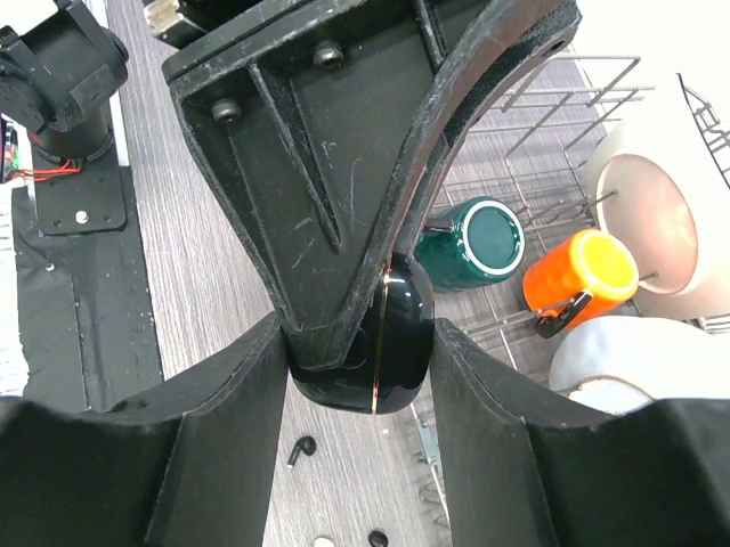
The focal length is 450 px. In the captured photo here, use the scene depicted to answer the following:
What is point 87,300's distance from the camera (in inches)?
15.42

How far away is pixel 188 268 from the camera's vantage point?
431 mm

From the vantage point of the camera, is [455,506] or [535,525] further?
[455,506]

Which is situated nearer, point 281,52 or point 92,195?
point 281,52

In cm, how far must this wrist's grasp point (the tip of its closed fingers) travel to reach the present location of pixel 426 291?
2.9

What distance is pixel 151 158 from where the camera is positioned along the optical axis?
452 millimetres

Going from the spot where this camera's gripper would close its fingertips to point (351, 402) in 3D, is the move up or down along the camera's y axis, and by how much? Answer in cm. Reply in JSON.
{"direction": "down", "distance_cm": 2.2}

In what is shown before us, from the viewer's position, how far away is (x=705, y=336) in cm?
34.8

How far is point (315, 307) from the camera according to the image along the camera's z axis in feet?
0.40

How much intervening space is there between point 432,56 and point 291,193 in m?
0.05

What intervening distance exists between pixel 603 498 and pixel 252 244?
0.314 ft

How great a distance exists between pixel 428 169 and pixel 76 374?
37.0cm

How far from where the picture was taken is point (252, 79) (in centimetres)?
10.0

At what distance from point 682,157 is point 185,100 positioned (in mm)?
438

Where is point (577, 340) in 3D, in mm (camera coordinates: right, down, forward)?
(193, 61, 407)

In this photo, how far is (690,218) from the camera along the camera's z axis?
40.0 cm

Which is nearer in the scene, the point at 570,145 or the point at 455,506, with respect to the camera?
the point at 455,506

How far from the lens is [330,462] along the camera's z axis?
1.372 ft

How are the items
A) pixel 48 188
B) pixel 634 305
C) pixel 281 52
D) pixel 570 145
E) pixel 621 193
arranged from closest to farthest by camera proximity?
pixel 281 52, pixel 48 188, pixel 621 193, pixel 634 305, pixel 570 145

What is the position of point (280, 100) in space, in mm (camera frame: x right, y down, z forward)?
(-20, -40, 104)

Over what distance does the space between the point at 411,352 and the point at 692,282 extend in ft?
1.37

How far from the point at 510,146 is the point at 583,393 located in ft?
1.24

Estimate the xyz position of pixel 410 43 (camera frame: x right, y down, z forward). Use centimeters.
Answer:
(1.0, -5.1, 9.9)

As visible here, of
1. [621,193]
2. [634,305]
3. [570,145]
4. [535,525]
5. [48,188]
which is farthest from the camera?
[570,145]

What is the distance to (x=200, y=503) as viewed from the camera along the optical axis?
0.07 metres

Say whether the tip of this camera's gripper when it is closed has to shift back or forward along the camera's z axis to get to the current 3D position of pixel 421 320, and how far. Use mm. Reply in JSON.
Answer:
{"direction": "back", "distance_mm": 19}

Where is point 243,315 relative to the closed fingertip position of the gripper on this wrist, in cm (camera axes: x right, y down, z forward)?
(-11.7, 2.3, 28.5)
